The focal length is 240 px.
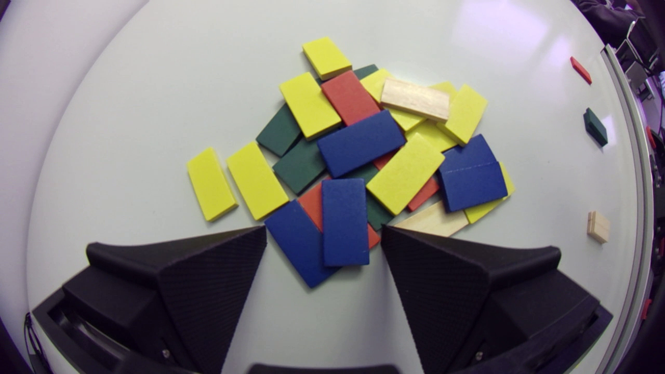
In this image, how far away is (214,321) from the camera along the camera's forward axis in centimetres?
6.5

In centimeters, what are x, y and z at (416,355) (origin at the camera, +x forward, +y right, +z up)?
(9.1, 5.1, -10.1)

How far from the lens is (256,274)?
0.375ft

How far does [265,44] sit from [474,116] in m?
0.16

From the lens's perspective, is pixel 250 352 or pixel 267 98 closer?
pixel 250 352

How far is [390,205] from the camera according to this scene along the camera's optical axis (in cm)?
11.0

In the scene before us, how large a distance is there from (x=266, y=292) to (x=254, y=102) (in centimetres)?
11.7

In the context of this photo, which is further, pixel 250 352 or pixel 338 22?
pixel 338 22

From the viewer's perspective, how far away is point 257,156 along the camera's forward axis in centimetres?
12.9

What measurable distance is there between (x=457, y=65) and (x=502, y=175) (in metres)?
0.09

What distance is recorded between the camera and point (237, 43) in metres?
0.17

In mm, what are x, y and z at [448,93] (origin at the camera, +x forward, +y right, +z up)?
(120, 75, 45)

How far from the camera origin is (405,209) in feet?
0.39

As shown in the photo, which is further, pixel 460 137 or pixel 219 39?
pixel 219 39

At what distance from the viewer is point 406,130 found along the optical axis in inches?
4.73

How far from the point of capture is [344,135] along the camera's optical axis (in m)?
0.12

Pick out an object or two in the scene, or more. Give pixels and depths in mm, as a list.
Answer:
- blue brick [344, 221]: 110 mm

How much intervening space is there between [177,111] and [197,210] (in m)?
0.08
